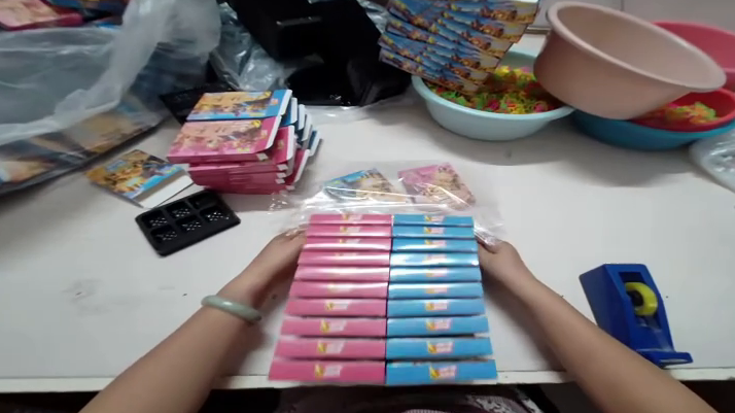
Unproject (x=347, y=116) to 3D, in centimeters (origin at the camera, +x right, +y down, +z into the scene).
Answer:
(-3.6, -24.7, 68.4)

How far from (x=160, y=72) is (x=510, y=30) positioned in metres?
0.583

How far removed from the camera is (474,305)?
1.044ft

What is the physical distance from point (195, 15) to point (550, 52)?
0.620 metres

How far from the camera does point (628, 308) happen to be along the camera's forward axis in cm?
35.3

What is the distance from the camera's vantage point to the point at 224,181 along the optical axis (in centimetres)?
53.5

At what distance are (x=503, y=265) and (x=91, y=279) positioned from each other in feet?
1.820

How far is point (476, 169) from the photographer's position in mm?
585

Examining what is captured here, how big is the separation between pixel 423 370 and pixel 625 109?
604mm

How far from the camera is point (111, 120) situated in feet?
2.029

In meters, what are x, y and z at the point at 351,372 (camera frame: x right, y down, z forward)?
(-0.011, 0.186, 0.289)

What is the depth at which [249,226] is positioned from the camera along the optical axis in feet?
1.787

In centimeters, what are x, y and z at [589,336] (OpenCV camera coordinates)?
(22.2, 17.2, 30.1)

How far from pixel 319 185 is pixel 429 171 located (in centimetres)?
18.9

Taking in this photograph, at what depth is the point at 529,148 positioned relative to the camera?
1.987ft

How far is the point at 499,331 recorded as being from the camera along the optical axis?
0.403m

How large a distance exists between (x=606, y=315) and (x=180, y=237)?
23.52 inches

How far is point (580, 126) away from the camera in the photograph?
60.6 cm
